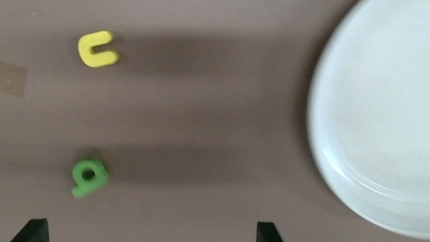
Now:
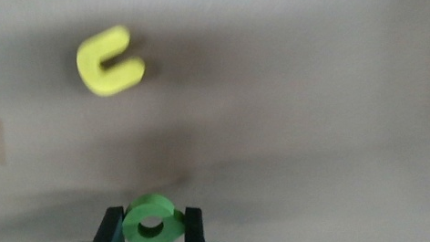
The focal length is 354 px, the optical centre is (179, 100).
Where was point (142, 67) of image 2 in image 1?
[116, 55]
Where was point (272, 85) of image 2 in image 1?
[193, 83]
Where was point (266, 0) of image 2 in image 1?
[196, 31]
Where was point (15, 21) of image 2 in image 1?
[48, 13]
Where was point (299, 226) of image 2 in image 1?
[197, 176]
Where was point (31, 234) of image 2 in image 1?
[29, 145]
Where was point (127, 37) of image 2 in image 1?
[111, 36]
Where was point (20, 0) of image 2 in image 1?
[53, 1]
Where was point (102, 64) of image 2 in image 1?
[93, 49]
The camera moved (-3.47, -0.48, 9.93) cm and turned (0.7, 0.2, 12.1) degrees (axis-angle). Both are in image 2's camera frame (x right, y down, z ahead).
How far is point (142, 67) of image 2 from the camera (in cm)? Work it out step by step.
In image 1: (116, 55)
Lens distortion: small
Without the rotation = (116, 55) rotated by (-0.7, -0.2, -12.1) degrees = (107, 74)
Parallax in x = 107 - 142 = -35 px
Pixels from centre = 107 - 179 = -72 px
Depth = (focal length * move right - pixels from centre * move ahead) / parallax = (354 * (-3.47) - (-72) * 9.93) / (-35) = (-1228.38 - (-714.96)) / (-35) = -513.42 / (-35) = 14.7 cm
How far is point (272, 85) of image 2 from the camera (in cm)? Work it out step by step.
In image 1: (193, 83)
Lens distortion: small
Without the rotation = (193, 83) rotated by (-0.7, -0.2, -12.1) degrees = (188, 85)
Parallax in x = 188 - 272 = -84 px
Pixels from centre = 188 - 179 = 9 px
Depth = (focal length * move right - pixels from centre * move ahead) / parallax = (354 * (-3.47) - 9 * 9.93) / (-84) = (-1228.38 - 89.37) / (-84) = -1317.75 / (-84) = 15.7 cm
